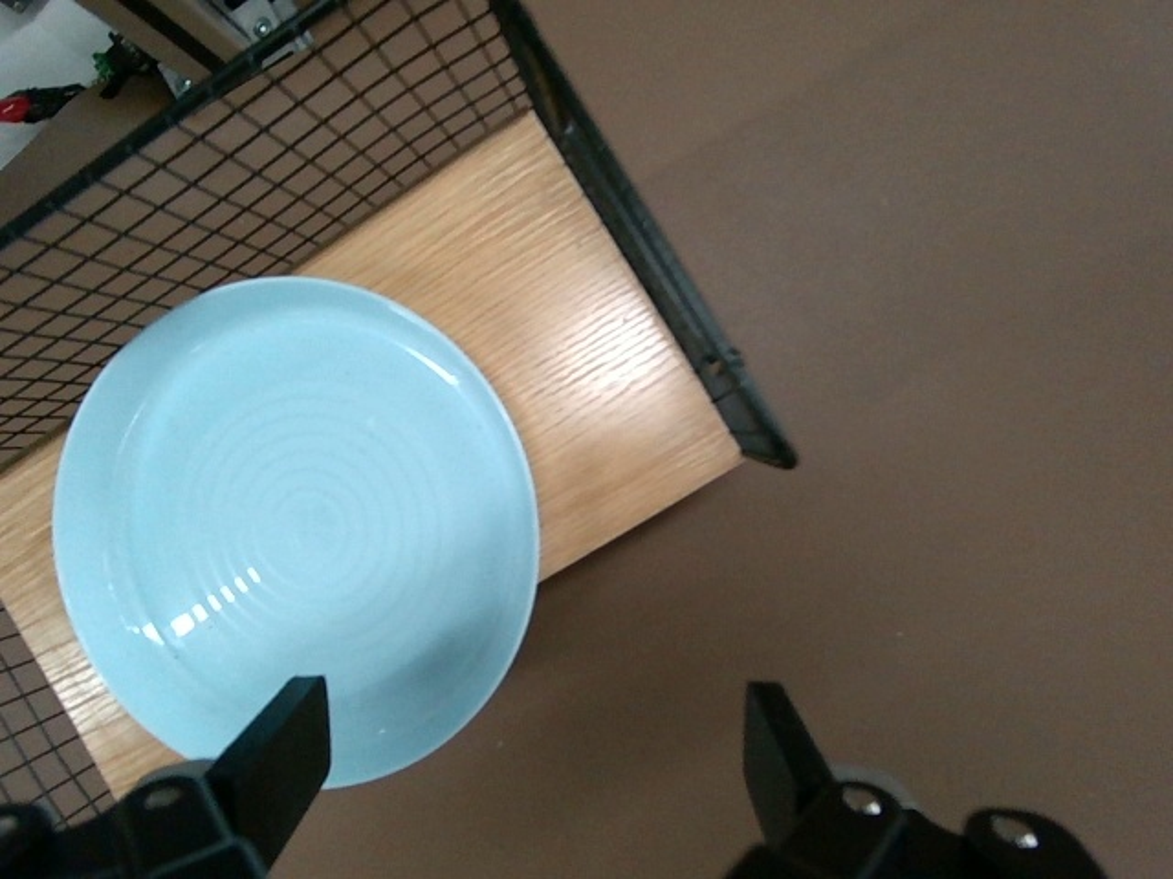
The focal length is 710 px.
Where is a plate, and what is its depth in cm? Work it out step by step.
Position in the image: (295, 495)
Endpoints: (59, 475), (536, 578)
Span in the image = √((536 - 59)² + (578 - 475)²) = 488 px
Real span ≈ 17.6 cm
Distance = focal length · real span / span in the image = 710 · 17.6 / 488 = 25.6 cm
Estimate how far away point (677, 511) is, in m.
0.419
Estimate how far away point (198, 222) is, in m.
0.443
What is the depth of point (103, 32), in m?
0.440
